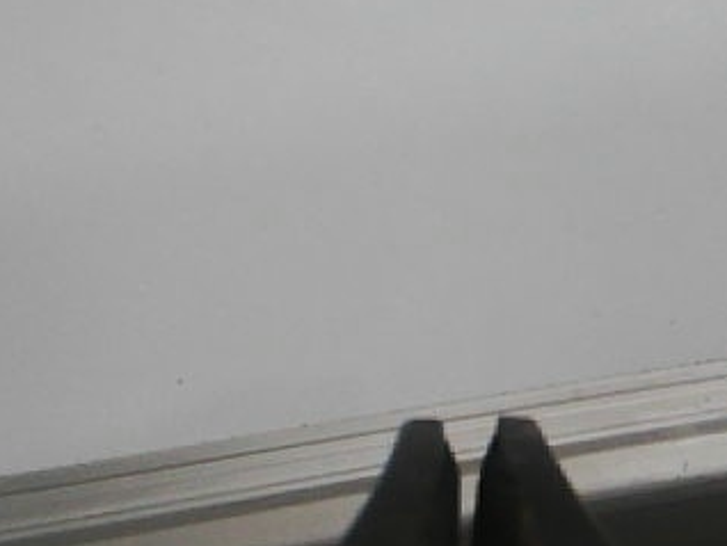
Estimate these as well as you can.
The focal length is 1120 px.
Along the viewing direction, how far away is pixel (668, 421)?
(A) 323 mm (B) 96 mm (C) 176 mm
(C) 176 mm
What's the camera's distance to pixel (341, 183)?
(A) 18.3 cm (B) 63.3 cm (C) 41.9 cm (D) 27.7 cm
(A) 18.3 cm
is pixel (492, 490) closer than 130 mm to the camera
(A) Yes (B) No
(A) Yes
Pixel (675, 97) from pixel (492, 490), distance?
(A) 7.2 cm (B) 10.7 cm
(B) 10.7 cm
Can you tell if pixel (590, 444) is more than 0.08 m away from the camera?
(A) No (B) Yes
(B) Yes
